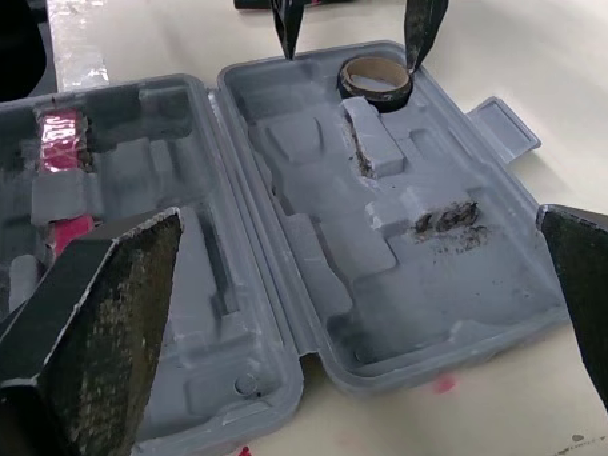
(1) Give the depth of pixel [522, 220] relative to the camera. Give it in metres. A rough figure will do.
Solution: 0.25 metres
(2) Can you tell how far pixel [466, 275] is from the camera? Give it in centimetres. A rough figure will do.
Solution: 23 centimetres
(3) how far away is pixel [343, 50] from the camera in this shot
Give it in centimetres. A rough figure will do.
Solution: 31 centimetres
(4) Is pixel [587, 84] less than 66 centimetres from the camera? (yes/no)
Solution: yes
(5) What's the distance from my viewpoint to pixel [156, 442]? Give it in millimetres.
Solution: 175 millimetres
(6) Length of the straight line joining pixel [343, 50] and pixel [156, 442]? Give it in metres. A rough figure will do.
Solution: 0.24 metres
